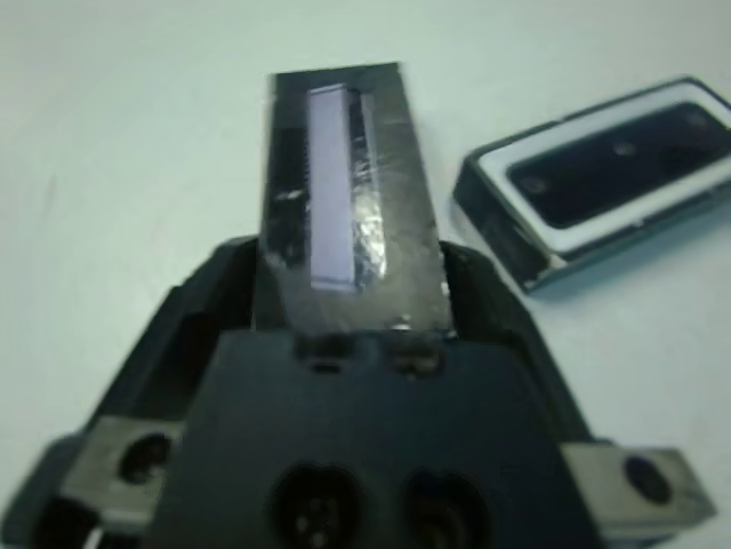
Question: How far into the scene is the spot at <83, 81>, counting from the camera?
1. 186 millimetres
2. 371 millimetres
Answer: 1

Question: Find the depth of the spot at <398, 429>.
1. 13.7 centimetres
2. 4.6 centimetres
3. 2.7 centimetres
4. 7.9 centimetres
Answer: 2

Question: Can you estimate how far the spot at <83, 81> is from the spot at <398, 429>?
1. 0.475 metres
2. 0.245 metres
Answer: 2

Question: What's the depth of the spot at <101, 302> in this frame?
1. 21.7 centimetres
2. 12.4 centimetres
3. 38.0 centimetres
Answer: 2

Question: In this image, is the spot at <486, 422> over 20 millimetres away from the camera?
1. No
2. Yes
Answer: 2

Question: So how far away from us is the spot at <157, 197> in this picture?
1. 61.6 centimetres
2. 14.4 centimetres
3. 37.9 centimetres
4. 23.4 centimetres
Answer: 2

